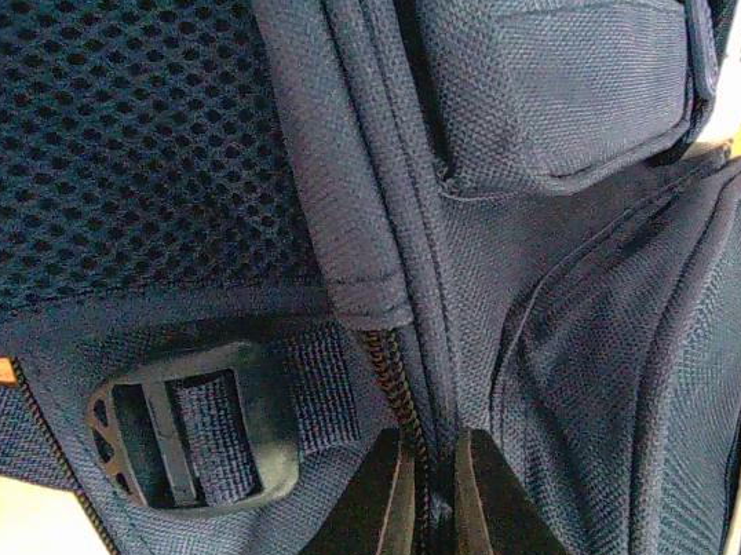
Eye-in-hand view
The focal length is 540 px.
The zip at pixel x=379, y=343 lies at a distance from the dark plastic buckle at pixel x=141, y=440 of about 5.5 centimetres.
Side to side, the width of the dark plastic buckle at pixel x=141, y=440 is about 4.0 centimetres.
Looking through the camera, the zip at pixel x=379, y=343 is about 9.2 centimetres away.
